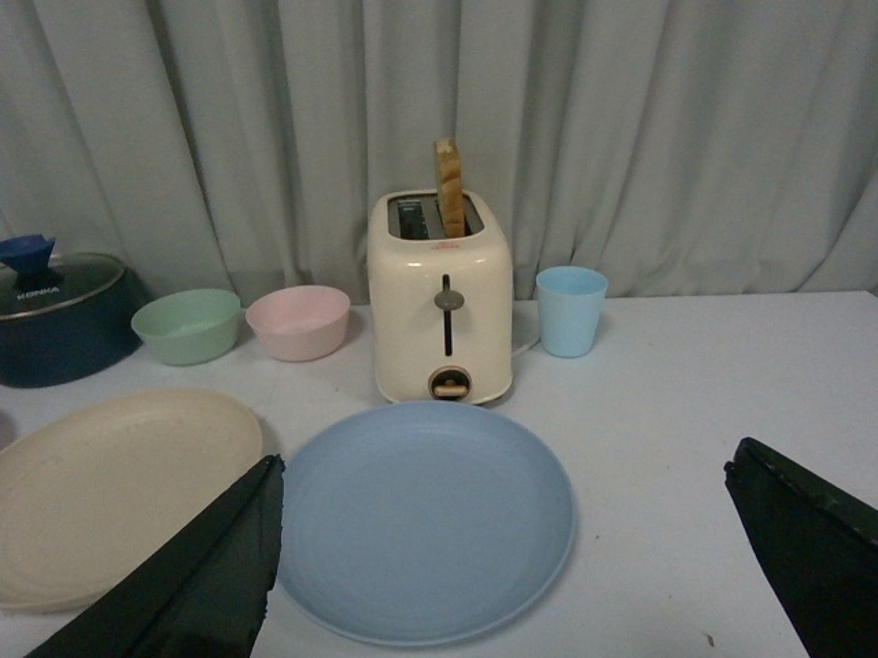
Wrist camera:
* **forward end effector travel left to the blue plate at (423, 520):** 21.5 centimeters
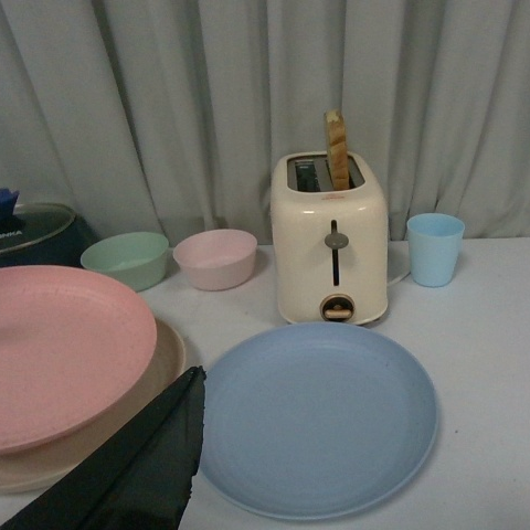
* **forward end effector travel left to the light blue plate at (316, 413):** 22.1 centimeters
